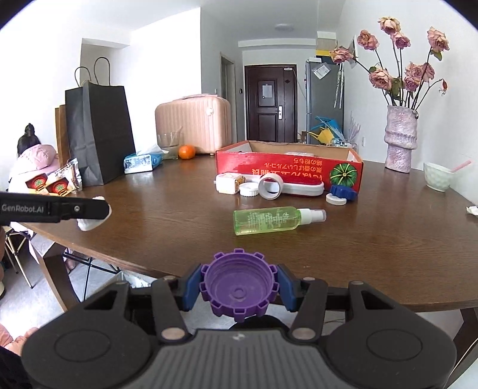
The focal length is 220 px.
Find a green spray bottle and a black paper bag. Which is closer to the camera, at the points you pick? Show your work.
Green spray bottle: pixel (273, 220), depth ~ 28.5 cm
Black paper bag: pixel (100, 132), depth ~ 52.6 cm
Depths: 28.5 < 52.6
Answer: green spray bottle
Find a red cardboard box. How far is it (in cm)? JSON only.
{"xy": [287, 171], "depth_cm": 44.9}
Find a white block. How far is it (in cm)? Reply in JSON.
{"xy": [228, 183], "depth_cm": 42.5}
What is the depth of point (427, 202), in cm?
37.9
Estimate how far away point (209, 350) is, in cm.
4.9
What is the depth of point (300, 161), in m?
0.430
